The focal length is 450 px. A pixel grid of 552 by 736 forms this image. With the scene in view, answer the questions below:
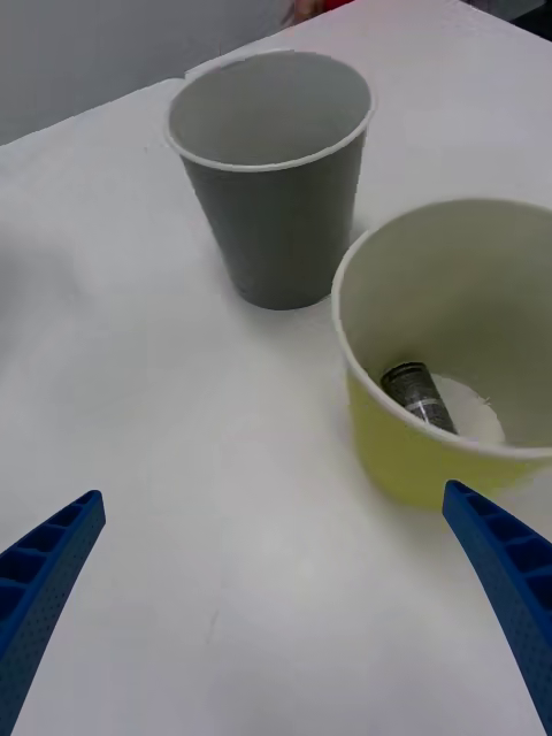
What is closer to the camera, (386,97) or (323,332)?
(323,332)

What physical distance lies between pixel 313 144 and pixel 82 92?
85.5 centimetres

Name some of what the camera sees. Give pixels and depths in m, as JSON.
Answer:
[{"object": "gray bin", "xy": [277, 231], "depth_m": 0.447}, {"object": "green bin", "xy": [403, 461], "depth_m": 0.328}, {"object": "can", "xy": [415, 393], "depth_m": 0.440}]

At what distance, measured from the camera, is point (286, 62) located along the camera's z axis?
1.578 feet

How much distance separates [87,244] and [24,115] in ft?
1.967

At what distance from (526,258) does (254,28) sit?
129.7cm

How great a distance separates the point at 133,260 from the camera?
0.663 metres

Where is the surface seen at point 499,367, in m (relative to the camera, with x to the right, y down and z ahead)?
(0.221, -0.004, 0.434)

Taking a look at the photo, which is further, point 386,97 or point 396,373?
point 386,97

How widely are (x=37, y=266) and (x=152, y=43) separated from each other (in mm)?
812

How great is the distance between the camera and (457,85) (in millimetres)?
804

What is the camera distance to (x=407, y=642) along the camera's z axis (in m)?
0.388

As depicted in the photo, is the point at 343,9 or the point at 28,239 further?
the point at 343,9

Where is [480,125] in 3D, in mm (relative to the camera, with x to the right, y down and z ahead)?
(346, -407, 740)

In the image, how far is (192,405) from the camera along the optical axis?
528 millimetres

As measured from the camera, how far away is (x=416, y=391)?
44.1cm

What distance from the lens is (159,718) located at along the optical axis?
369 millimetres

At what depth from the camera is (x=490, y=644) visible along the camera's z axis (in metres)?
0.383
